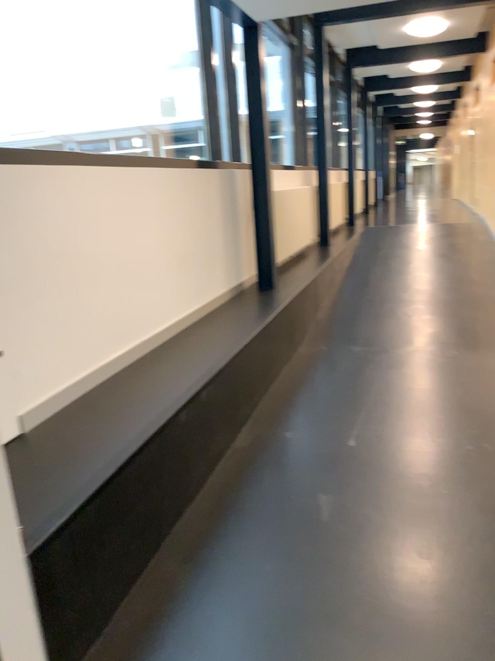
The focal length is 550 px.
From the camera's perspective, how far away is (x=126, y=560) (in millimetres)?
2039

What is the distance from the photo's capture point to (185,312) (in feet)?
12.8

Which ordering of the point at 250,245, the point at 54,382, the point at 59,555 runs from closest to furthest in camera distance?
the point at 59,555
the point at 54,382
the point at 250,245

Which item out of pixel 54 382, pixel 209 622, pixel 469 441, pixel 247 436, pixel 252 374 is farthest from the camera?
pixel 252 374

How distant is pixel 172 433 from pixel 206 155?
9.18 ft

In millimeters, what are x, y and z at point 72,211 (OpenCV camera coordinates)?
(-821, -525, 2582)

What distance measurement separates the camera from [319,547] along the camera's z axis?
2137mm

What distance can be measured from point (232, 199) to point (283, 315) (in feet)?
3.63

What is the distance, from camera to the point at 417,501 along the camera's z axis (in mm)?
2402

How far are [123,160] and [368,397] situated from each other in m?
2.08

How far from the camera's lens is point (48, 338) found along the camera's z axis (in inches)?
95.9

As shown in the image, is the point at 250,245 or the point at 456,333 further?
the point at 250,245

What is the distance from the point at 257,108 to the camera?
182 inches

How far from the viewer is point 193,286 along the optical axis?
4.08 m

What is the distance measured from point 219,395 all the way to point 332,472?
74 centimetres

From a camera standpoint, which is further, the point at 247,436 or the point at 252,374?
the point at 252,374

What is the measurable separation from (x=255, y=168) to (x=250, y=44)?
3.21 feet

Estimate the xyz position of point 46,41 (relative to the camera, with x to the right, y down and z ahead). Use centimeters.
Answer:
(-147, -206, 402)

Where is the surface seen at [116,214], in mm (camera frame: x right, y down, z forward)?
(-709, -591, 2980)

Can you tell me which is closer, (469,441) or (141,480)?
(141,480)

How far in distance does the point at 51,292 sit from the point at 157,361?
2.40ft

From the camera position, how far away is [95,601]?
182cm

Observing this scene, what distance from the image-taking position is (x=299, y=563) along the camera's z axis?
81.0 inches
